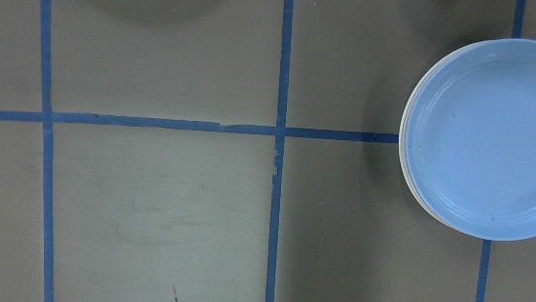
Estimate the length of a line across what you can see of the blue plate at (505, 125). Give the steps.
Actual span ≈ 20.4 cm
Opposite edges: (503, 39), (503, 239)
Span in pixels = 239 - 39 = 200 px
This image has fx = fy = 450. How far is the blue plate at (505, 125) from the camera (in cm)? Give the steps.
Distance from the camera = focal length · actual span / span in pixels = 450 · 20.4 / 200 = 45.9 cm
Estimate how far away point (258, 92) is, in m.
0.47
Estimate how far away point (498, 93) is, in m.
0.48
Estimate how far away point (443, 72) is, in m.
0.46
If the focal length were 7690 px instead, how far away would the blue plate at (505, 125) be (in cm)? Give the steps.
Distance from the camera = focal length · actual span / span in pixels = 7690 · 20.4 / 200 = 784.4 cm
